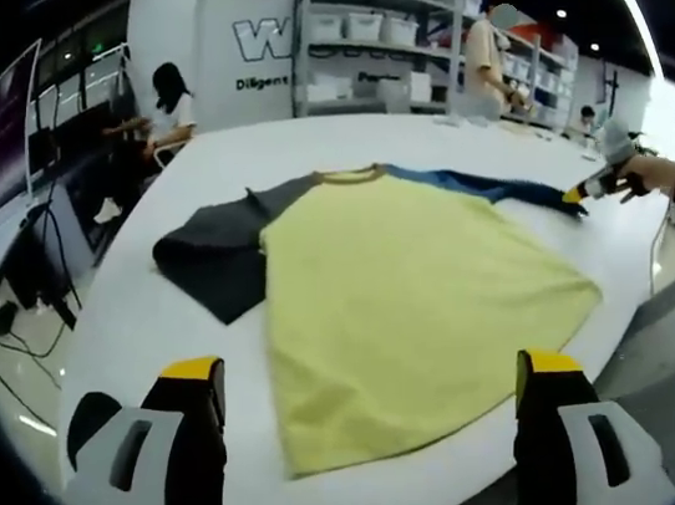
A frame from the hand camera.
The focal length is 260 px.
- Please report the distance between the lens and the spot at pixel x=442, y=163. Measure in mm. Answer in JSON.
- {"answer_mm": 541}
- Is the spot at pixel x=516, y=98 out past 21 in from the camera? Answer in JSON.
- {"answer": true}
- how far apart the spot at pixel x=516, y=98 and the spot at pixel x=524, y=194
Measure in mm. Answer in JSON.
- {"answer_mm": 1240}
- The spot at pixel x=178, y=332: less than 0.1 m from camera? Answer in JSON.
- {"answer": false}
